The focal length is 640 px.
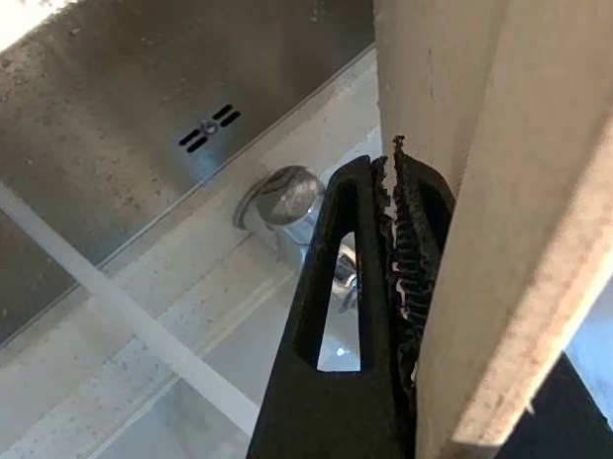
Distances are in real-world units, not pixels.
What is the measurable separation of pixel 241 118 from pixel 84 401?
23.9 centimetres

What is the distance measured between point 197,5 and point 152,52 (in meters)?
0.058

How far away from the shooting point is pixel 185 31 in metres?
0.506

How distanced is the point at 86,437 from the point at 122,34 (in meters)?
0.307

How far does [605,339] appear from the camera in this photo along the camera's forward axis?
1.703ft

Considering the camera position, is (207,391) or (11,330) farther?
(11,330)

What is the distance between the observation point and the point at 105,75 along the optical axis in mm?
487

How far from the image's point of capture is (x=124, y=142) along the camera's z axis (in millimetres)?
468

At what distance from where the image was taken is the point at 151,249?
1.448 ft

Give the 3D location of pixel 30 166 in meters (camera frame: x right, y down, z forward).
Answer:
(-0.196, -0.045, 0.457)

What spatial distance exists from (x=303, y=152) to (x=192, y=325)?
16.0 cm

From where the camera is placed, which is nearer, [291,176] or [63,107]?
[291,176]

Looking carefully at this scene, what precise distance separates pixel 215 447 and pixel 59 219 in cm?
19.9

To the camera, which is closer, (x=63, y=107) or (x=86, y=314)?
(x=86, y=314)

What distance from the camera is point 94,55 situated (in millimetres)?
493

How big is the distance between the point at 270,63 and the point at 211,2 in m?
0.077

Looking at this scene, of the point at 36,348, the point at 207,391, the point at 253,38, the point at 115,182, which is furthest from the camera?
the point at 253,38

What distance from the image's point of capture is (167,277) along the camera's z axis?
476 millimetres

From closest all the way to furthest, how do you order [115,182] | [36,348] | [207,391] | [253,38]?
[207,391]
[36,348]
[115,182]
[253,38]

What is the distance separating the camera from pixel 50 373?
444 mm

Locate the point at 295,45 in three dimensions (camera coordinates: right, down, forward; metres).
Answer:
(-0.009, -0.148, 0.505)

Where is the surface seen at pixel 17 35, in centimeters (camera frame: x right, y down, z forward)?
(-22.3, -15.1, 49.2)

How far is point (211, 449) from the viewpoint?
47.8cm
